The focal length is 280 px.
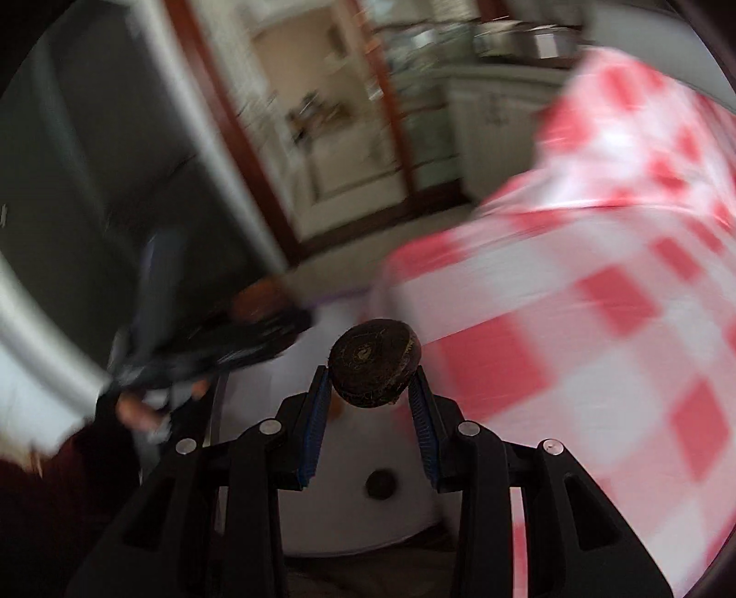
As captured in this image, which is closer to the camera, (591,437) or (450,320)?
(591,437)

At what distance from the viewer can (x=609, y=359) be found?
11.9 centimetres

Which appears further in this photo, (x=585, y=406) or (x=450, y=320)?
(x=450, y=320)

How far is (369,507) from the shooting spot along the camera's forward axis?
284 millimetres

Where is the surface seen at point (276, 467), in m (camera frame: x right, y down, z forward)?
(-0.025, 0.044, 0.064)

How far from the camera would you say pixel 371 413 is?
0.374m

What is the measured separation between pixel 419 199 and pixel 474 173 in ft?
1.301

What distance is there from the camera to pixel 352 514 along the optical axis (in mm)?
283

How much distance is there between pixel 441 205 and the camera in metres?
1.544

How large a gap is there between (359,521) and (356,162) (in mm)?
2664

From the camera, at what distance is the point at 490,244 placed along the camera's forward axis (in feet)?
0.677

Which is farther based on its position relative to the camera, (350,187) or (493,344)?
(350,187)

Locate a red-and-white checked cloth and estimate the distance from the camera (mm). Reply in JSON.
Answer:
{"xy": [598, 299], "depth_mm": 145}

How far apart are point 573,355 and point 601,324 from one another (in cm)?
3.4

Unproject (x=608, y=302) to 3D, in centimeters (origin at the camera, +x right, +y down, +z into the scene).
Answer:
(16.1, -0.2, 14.1)

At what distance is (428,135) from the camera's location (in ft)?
4.299

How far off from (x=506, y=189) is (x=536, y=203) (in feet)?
0.111

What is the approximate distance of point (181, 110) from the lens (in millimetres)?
785
